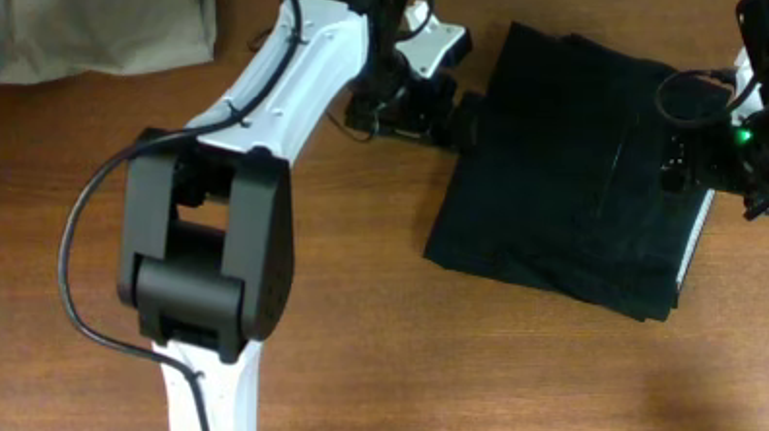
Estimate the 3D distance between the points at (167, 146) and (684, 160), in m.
0.40
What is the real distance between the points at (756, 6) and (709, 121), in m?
0.11
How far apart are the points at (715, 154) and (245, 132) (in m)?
0.37
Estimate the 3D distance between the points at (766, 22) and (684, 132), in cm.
12.6
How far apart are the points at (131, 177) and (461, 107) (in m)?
0.37
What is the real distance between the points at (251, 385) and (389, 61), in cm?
29.5
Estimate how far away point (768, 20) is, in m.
0.64
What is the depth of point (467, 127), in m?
0.82
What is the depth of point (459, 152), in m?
0.82
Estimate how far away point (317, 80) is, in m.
0.61
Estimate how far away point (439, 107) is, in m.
0.81
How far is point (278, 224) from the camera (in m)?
0.53
